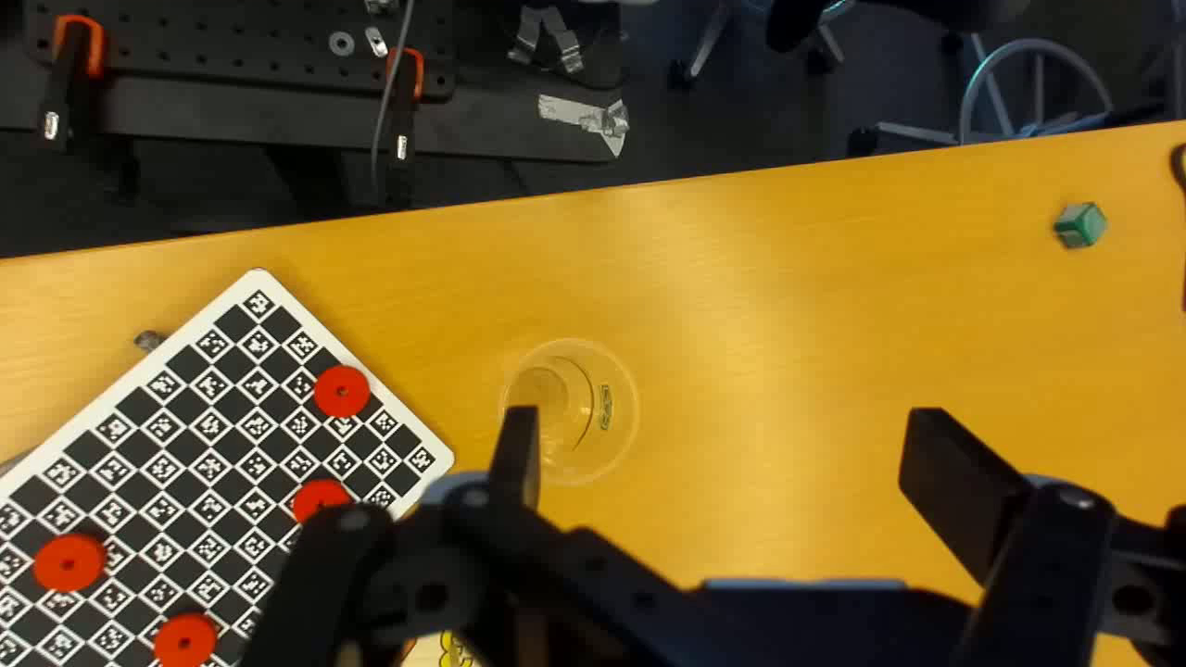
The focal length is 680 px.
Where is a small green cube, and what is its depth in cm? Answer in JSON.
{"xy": [1080, 226], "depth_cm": 67.4}
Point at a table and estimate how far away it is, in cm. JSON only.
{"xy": [718, 440], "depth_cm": 58.9}
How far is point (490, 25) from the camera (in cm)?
60.8
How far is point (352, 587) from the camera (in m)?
0.093
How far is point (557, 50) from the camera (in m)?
0.613
